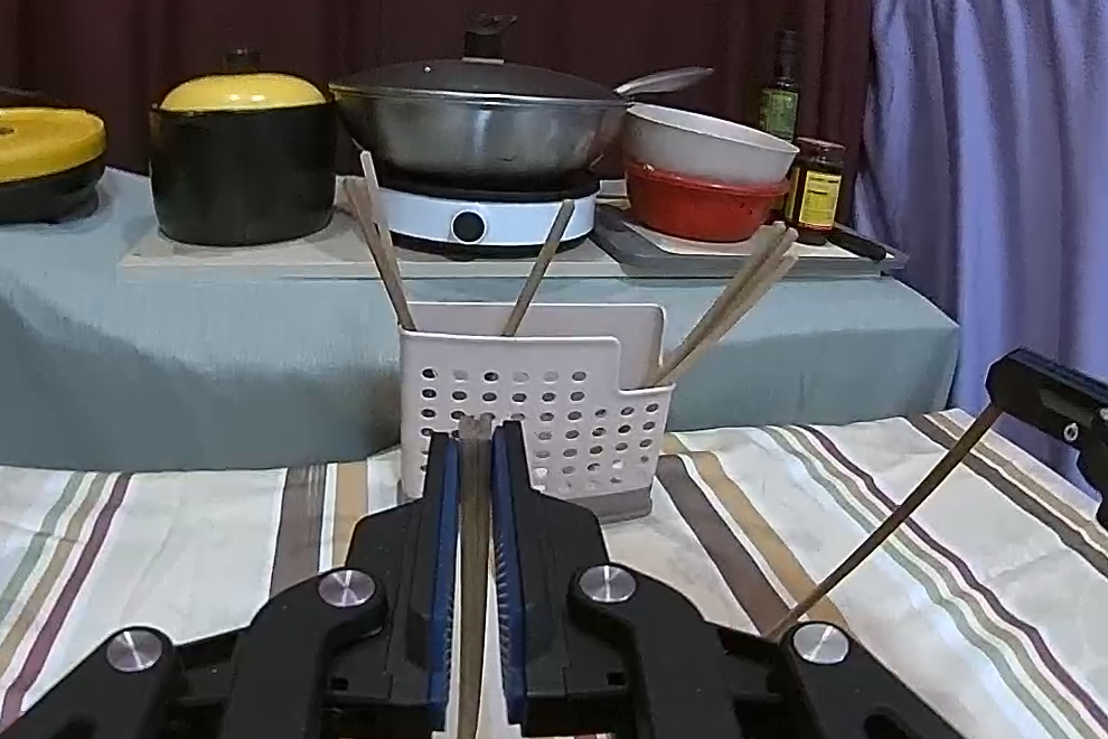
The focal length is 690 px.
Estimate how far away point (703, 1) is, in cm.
106.6
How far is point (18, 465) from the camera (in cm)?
57.0
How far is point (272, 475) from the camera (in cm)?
50.1
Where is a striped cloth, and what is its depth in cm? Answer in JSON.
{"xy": [1002, 606], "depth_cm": 33.3}
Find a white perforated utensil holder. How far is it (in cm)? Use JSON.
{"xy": [566, 379], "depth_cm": 42.9}
